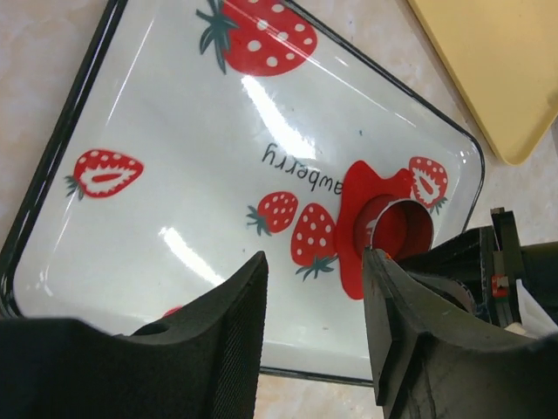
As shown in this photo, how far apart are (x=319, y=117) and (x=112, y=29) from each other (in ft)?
0.498

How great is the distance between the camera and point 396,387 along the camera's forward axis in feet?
0.325

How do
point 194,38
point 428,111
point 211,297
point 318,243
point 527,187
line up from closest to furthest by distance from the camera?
point 211,297
point 194,38
point 318,243
point 428,111
point 527,187

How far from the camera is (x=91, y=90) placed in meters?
0.241

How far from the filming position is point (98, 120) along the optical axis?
0.245 m

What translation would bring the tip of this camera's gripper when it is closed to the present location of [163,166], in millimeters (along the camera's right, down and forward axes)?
(-94, -48, 116)

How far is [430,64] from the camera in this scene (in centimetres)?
34.0

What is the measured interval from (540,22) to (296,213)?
36.2cm

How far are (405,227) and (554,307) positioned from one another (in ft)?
0.493

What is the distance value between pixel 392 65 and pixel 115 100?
0.737 feet

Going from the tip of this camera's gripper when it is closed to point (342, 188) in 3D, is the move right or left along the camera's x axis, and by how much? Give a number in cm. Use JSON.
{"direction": "right", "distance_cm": 3.8}

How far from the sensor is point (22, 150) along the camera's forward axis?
0.771 ft

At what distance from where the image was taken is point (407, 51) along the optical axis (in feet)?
1.077

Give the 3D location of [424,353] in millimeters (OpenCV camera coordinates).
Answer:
(30, 30, 74)

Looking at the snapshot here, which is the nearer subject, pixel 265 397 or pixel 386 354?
pixel 386 354

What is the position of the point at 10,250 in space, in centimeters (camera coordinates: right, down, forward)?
(-15.7, 2.5, 23.9)

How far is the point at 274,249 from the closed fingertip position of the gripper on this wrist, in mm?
161

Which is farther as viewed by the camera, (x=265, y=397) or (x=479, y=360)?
(x=265, y=397)

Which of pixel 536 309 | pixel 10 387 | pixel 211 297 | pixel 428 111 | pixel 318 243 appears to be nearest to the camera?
pixel 10 387

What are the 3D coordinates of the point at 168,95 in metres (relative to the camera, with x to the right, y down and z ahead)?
(-0.072, -0.075, 0.258)

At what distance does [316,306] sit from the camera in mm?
333

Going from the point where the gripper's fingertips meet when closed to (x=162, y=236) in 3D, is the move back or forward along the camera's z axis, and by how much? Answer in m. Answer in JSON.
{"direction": "forward", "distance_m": 0.124}

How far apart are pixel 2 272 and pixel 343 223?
23.8 centimetres

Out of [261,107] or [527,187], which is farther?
[527,187]

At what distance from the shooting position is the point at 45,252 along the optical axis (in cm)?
24.7

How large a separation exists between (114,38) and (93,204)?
0.103 m

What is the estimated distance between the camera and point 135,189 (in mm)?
260
